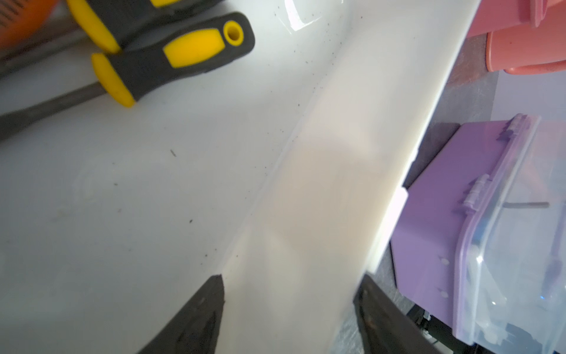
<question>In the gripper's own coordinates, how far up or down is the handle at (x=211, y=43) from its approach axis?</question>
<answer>Up by 0.097 metres</answer>
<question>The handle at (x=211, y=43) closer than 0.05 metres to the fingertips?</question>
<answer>No</answer>
